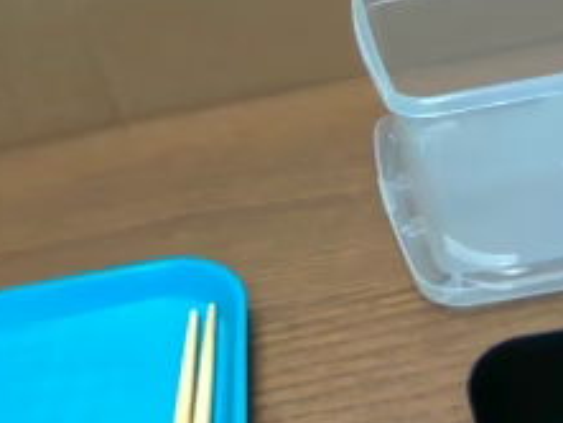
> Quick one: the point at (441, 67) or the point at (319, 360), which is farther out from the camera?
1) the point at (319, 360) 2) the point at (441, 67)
2
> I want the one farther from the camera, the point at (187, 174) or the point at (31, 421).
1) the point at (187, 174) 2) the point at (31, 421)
1
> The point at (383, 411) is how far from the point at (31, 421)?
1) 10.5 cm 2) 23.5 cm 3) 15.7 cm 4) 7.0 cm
3
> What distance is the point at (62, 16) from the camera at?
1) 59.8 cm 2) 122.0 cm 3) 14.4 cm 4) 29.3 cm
1
